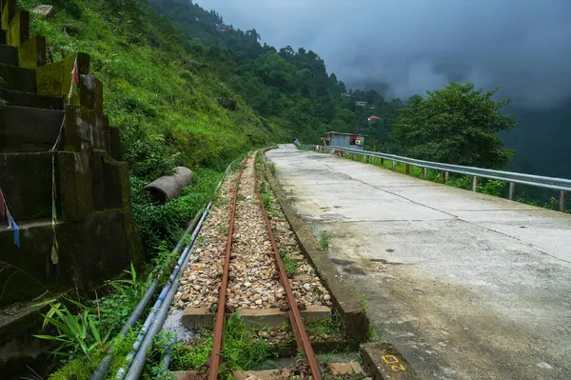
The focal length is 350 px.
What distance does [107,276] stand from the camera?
4434 mm

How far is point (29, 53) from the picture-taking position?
5.67 m

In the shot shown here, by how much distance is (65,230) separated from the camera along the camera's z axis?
12.7ft

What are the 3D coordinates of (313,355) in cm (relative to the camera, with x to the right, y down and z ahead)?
(24, 144, 305)

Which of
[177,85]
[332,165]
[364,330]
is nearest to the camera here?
[364,330]

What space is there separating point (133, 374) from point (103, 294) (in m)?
1.80

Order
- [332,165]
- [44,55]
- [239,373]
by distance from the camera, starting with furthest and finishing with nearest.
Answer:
[332,165]
[44,55]
[239,373]

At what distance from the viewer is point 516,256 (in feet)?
18.0

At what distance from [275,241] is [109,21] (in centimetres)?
2825

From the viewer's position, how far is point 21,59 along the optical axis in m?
5.81

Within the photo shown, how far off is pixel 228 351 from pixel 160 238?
4.13 m

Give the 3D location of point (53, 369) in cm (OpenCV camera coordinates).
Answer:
(-224, 173, 338)

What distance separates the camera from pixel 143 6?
3562 centimetres

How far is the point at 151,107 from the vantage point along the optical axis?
15781 mm

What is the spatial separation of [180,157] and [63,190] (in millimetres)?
9513

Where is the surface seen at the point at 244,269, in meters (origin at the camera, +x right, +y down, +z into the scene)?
(-0.62, 1.19, 5.27)

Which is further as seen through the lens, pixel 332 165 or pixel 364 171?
pixel 332 165

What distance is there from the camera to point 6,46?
5871 mm

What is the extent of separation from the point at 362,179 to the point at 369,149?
38.7 metres

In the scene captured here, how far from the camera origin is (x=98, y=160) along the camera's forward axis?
183 inches

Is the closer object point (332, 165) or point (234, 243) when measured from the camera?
point (234, 243)

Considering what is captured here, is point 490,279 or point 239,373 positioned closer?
point 239,373

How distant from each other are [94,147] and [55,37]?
1483 cm
